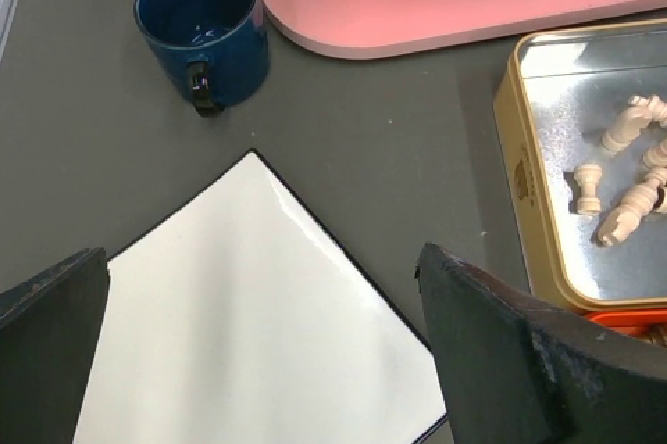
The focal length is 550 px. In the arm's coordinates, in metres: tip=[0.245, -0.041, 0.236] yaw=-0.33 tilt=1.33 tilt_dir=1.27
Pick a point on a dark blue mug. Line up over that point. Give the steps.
Dark blue mug: at (202, 24)
Where the gripper would land: (313, 370)
Error right in the picture ~ -0.076 m
Error up in the picture ~ 0.269 m
Picture right, in the arm's axes = (cos(yaw), sin(yaw)) = (cos(-0.33), sin(-0.33)) = (0.946, -0.324)
Picture up, in the arm's axes = (-sin(yaw), cos(yaw)) = (0.324, 0.946)
Move = error right * picture right + error up * picture up = -0.076 * (0.946, -0.324) + 0.269 * (0.324, 0.946) = (0.015, 0.279) m
Target = tip + move = (0.245, -0.041) + (0.015, 0.279) = (0.260, 0.238) m
Distance to move = sqrt(0.015**2 + 0.279**2) = 0.279 m
Lined up before the move (within 0.02 m)? 0.279 >= 0.02, so no
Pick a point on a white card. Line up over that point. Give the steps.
White card: at (224, 317)
Where the gripper would land: (313, 370)
Error right in the picture ~ -0.056 m
Error up in the picture ~ 0.035 m
Picture right, in the arm's axes = (cos(yaw), sin(yaw)) = (cos(-0.33), sin(-0.33)) = (0.946, -0.324)
Picture up, in the arm's axes = (-sin(yaw), cos(yaw)) = (0.324, 0.946)
Move = error right * picture right + error up * picture up = -0.056 * (0.946, -0.324) + 0.035 * (0.324, 0.946) = (-0.042, 0.051) m
Target = tip + move = (0.245, -0.041) + (-0.042, 0.051) = (0.203, 0.010) m
Distance to move = sqrt((-0.042)**2 + 0.051**2) = 0.066 m
Lined up before the move (within 0.02 m)? 0.066 >= 0.02, so no
